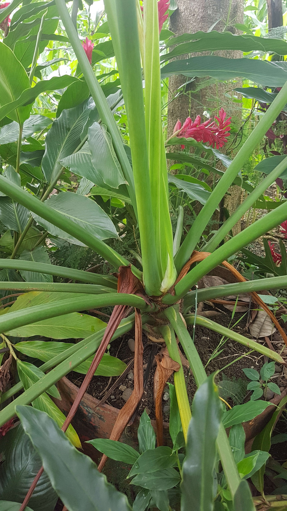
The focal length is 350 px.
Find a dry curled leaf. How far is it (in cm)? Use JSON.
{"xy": [161, 384], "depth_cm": 69.8}
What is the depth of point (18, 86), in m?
0.81
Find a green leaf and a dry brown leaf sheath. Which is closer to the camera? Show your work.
Green leaf: at (78, 216), depth ~ 77.1 cm
Dry brown leaf sheath: at (136, 391), depth ~ 66.9 cm
Depths: 66.9 < 77.1
Closer: dry brown leaf sheath
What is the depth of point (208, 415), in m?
0.32
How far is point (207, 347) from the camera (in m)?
0.99
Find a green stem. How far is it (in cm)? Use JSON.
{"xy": [199, 380], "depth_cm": 63.0}
